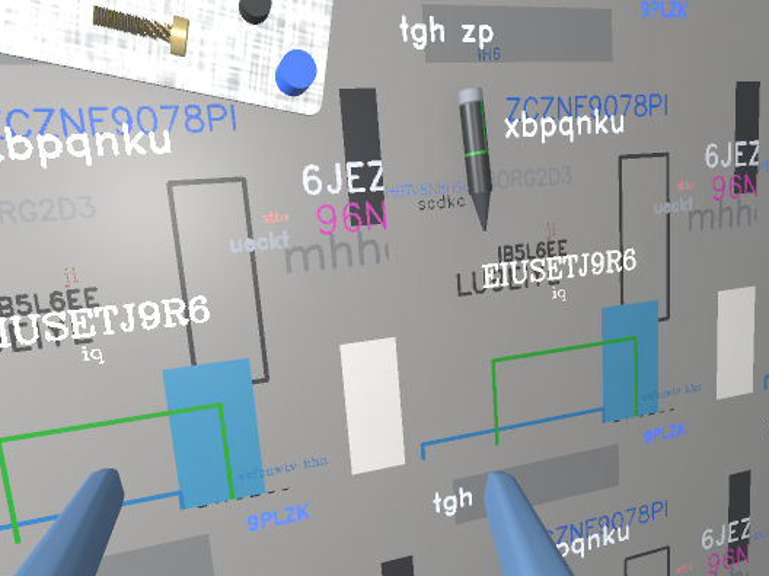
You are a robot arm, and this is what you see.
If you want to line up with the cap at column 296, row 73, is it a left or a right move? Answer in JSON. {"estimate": "left"}
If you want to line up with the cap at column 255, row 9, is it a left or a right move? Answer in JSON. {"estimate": "left"}
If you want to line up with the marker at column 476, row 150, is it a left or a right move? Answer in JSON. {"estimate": "right"}
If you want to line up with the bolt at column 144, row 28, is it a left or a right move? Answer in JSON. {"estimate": "left"}
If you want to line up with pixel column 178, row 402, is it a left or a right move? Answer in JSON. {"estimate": "left"}
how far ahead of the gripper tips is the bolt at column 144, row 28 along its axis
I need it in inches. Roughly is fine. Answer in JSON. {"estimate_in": 11}
